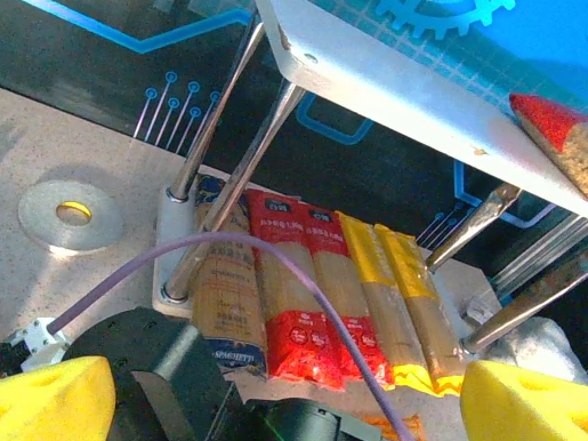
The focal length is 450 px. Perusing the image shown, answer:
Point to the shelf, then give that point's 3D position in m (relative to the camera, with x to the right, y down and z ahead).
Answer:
(394, 72), at (0.095, -0.140, 0.422)

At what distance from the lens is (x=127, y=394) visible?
0.202m

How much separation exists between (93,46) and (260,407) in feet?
1.902

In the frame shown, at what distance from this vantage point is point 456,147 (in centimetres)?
37.2

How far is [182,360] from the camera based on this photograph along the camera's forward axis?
20.9 cm

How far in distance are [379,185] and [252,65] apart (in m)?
0.338

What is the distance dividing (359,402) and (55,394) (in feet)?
1.850

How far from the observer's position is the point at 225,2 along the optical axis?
613 millimetres

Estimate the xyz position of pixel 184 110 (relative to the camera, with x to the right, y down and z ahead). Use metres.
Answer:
(-0.177, -0.177, 0.708)

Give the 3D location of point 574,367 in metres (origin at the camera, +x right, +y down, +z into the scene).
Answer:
(0.446, 0.233, 0.714)

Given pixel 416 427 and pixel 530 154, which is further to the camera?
pixel 416 427

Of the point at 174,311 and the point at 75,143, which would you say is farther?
the point at 75,143

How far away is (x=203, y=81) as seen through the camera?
2.242 ft

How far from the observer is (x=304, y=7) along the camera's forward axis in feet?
1.397

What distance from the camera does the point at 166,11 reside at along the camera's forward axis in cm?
61.1

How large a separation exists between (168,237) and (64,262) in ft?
0.392

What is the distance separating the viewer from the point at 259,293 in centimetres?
52.3

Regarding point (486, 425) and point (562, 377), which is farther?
point (562, 377)
